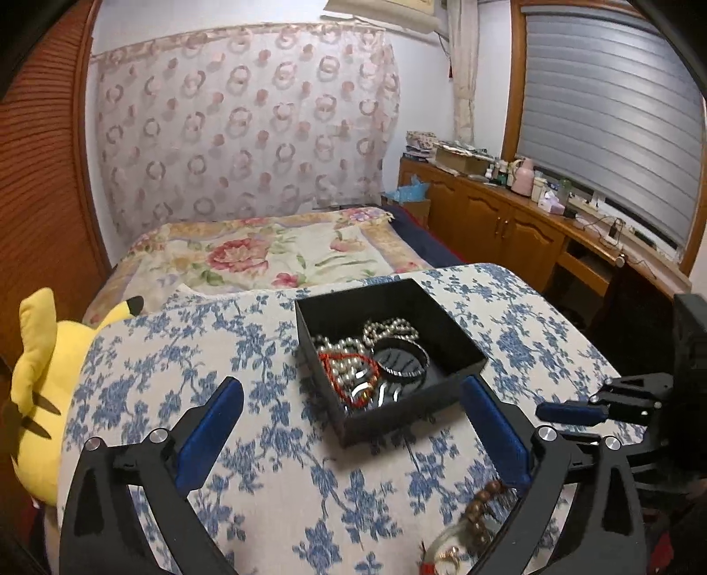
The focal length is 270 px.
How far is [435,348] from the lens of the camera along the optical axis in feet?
0.86

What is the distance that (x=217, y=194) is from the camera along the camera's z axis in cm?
168.9

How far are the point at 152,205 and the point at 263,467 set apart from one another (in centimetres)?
209.4

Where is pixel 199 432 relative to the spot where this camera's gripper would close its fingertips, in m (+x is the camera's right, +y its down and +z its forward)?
(-0.050, 0.008, -0.060)

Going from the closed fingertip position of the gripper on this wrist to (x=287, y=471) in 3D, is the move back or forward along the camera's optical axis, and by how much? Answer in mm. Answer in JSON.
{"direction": "forward", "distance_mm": 40}

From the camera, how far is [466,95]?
1.53 meters

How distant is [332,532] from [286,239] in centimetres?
111.5

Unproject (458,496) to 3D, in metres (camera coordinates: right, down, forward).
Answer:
(0.081, 0.149, 0.157)

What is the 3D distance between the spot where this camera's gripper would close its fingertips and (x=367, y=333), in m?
0.15

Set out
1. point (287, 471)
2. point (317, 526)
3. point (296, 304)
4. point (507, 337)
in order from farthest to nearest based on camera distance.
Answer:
point (507, 337) > point (296, 304) > point (287, 471) > point (317, 526)

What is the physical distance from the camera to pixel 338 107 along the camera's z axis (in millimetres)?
1629

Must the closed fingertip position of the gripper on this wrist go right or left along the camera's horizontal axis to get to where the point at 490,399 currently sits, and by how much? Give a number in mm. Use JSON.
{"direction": "right", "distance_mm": 52}

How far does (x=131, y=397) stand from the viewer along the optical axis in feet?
0.63

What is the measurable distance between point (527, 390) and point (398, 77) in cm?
230.7

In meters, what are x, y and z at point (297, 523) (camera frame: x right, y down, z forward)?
(-0.039, 0.153, 0.138)

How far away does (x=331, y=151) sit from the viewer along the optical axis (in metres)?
1.83

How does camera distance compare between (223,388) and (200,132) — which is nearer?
(223,388)

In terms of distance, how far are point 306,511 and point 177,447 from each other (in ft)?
0.44

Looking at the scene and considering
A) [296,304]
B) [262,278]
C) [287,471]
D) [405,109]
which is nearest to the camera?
[287,471]

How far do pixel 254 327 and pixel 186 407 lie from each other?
0.12m

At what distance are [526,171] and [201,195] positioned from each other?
2.18 meters

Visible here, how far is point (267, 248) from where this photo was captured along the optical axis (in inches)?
41.43

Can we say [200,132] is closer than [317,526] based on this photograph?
No

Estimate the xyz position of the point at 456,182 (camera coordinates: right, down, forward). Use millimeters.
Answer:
(681, -783, 1578)

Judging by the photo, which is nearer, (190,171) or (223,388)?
(223,388)

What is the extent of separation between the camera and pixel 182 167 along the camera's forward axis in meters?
1.46

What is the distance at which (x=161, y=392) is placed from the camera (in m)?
0.21
